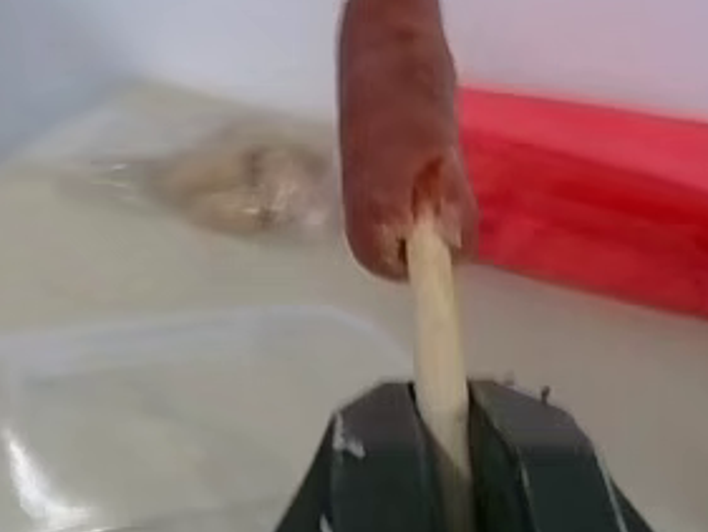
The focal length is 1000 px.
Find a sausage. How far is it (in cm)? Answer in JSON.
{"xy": [404, 170], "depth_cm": 12.0}
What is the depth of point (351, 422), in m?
0.081
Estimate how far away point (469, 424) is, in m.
0.089
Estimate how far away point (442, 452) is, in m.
0.084
